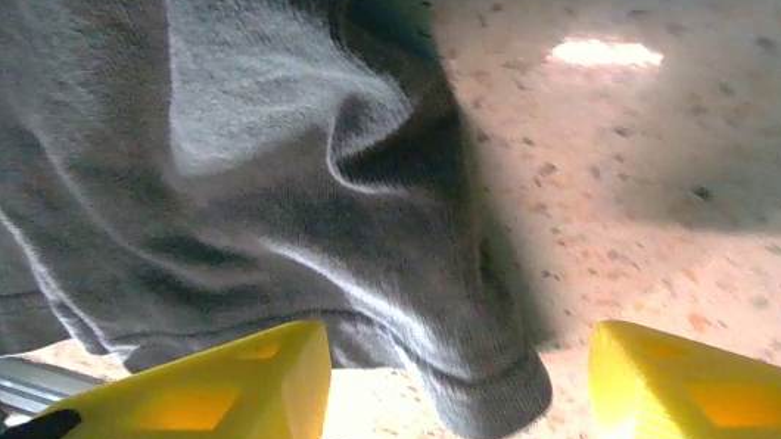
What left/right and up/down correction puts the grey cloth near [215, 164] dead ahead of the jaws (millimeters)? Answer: left: 47 / up: 17
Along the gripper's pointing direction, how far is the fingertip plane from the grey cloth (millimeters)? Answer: 30
